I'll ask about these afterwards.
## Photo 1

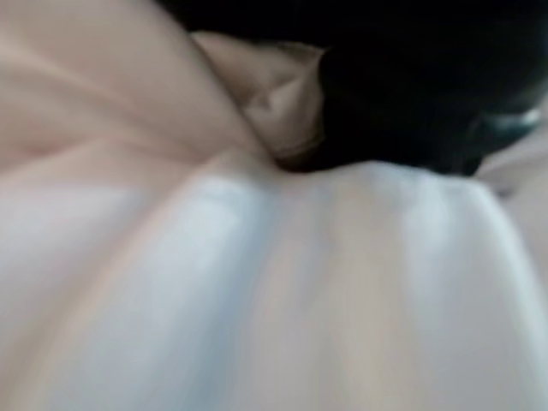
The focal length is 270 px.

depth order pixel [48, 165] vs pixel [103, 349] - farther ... Pixel [48, 165]
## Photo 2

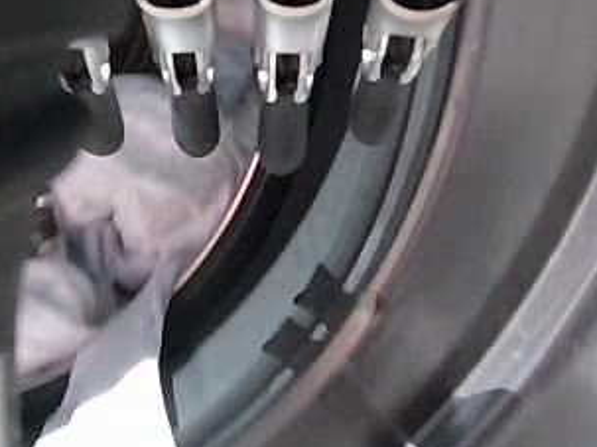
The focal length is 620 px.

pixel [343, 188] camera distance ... 24.6 centimeters
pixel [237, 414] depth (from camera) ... 25.2 centimeters
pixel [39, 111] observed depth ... 6.0 centimeters
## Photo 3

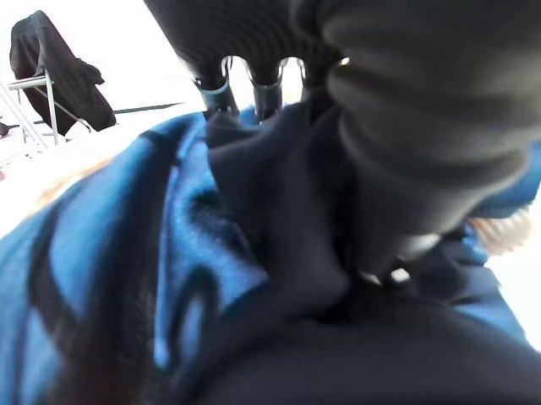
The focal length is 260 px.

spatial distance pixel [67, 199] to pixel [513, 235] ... 16.4 centimeters
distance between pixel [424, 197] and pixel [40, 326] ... 10.2 centimeters
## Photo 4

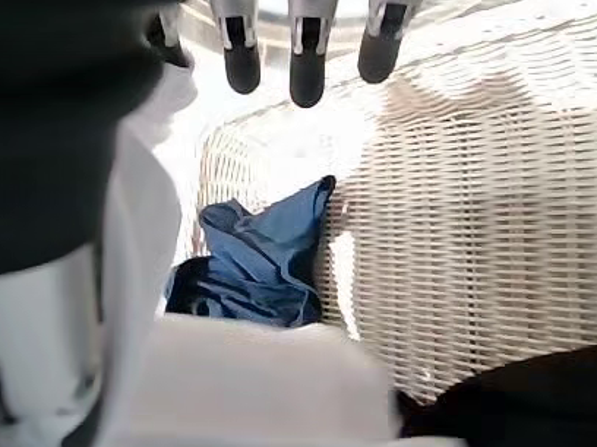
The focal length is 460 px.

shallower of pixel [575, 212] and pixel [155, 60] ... Pixel [155, 60]
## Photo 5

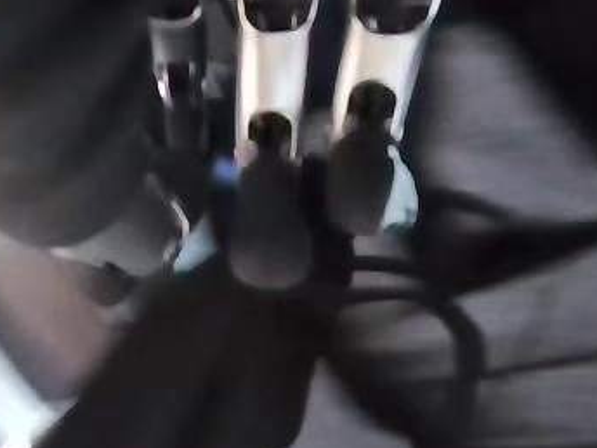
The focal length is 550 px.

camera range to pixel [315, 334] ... 14.8 centimeters
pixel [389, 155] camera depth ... 11.5 centimeters
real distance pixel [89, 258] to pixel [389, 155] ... 6.2 centimeters
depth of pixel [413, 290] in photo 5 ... 18.5 centimeters
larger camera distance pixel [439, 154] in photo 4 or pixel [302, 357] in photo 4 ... Pixel [439, 154] in photo 4
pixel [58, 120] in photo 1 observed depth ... 7.2 centimeters
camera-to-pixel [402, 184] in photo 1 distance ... 6.5 centimeters
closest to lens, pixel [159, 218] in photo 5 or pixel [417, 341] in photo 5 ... Pixel [159, 218] in photo 5
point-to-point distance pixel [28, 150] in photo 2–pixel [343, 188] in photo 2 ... 19.2 centimeters
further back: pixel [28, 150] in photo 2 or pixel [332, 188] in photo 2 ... Pixel [332, 188] in photo 2
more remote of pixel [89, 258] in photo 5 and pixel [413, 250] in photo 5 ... Pixel [413, 250] in photo 5
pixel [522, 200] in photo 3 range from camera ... 9.8 centimeters
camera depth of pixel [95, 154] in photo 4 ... 5.9 centimeters
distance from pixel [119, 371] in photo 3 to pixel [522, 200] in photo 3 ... 14.3 centimeters
